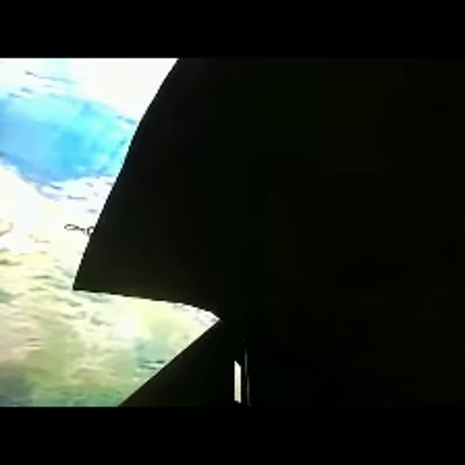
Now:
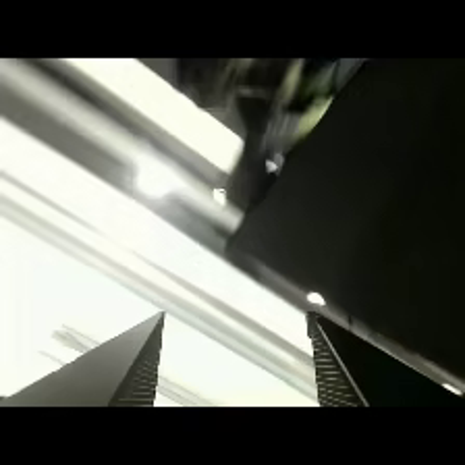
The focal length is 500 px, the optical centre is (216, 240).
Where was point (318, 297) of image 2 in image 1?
out of view
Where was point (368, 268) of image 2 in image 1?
out of view
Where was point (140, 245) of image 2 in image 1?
out of view
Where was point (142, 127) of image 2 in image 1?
out of view
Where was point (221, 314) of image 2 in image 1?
out of view
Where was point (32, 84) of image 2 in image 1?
out of view
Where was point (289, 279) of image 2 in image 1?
out of view
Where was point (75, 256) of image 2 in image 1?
out of view
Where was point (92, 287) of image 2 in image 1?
out of view
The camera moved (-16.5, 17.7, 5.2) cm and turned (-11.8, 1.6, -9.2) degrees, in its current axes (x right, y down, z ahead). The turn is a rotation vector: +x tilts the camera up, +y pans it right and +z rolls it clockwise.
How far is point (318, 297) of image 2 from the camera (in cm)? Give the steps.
Match in image 1: out of view, so can't triangulate
Depth by eye ≈ 30.6 cm
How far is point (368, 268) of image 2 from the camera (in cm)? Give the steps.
Match in image 1: out of view, so can't triangulate
Depth by eye ≈ 29.3 cm
